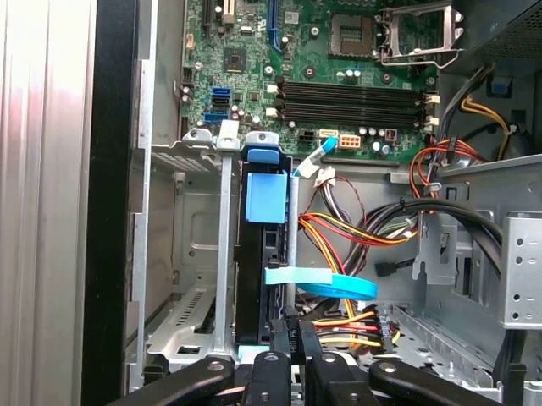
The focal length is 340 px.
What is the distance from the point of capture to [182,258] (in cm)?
33.4

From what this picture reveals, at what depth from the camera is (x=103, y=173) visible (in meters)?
0.160

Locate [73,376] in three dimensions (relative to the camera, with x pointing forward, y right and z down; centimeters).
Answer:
(33.7, -20.1, 17.3)

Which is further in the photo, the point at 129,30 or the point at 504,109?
the point at 504,109

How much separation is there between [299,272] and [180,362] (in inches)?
3.15

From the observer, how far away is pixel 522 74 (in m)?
0.335

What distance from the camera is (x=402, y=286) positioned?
1.136 feet

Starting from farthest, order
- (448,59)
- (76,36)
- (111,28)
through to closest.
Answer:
(76,36) → (448,59) → (111,28)

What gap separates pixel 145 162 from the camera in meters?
0.169

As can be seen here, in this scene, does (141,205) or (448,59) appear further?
(448,59)

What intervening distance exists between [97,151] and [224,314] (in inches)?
4.18

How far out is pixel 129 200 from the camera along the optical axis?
0.534 ft

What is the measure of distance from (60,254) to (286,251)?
26.6 cm

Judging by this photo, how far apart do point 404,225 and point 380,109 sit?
0.114m

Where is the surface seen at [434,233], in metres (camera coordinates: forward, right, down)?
(0.288, 0.141, 0.023)

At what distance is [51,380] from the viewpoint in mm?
336

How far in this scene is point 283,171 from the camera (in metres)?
0.187

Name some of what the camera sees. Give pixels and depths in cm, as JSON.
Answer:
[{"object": "disk", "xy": [258, 271], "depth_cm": 18.4}]
